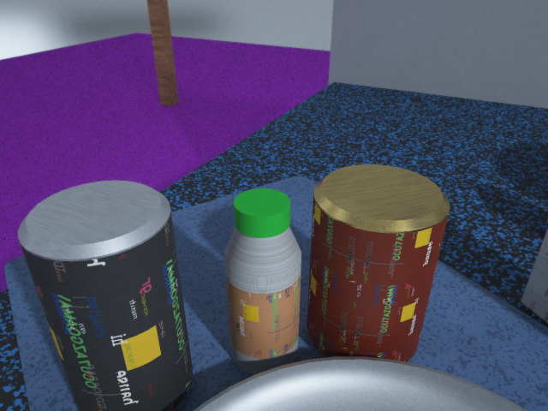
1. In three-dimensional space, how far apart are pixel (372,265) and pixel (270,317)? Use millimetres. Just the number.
64
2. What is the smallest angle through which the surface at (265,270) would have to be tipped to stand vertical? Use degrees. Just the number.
22
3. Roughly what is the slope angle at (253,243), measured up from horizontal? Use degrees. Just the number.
68
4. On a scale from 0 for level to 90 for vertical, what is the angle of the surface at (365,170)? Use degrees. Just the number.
0
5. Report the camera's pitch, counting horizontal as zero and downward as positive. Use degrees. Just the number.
30
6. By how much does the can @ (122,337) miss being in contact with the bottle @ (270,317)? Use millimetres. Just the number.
25
